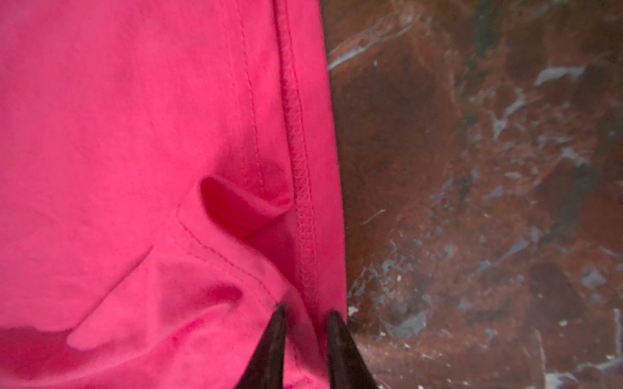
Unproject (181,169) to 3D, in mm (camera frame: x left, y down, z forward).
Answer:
(50, -10, 91)

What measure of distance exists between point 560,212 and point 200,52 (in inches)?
5.79

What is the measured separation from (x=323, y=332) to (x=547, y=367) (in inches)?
3.77

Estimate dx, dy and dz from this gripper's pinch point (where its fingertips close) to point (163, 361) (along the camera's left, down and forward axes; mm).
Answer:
(67, 25, 11)

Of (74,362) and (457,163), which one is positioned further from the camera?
(74,362)

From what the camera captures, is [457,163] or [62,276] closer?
[457,163]

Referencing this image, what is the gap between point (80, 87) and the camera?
8.9cm

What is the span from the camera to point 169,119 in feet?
0.288

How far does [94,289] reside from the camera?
4.16 inches

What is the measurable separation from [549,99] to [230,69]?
0.377 feet

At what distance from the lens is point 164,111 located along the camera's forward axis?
0.287 feet

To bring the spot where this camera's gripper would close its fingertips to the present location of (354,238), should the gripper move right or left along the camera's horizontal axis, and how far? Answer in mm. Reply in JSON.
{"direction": "right", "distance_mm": 22}

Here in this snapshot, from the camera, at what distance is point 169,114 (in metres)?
0.087

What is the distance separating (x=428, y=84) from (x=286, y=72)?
5.2cm

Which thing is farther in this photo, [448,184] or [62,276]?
[62,276]

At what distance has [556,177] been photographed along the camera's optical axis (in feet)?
0.264

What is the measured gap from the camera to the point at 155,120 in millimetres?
88

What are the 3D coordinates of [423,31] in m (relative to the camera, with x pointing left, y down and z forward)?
(-0.042, -0.054, 0.077)

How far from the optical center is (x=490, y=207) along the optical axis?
84mm

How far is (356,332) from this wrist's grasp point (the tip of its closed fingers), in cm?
2.6

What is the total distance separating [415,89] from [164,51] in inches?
3.76

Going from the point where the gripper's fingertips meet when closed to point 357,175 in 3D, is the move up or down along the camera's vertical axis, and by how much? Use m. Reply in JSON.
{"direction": "up", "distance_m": 0.058}

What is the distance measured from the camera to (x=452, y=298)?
0.300ft

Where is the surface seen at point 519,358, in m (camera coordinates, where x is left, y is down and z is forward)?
(-0.092, 0.064, 0.093)

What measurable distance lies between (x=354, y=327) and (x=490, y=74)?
4.21 inches
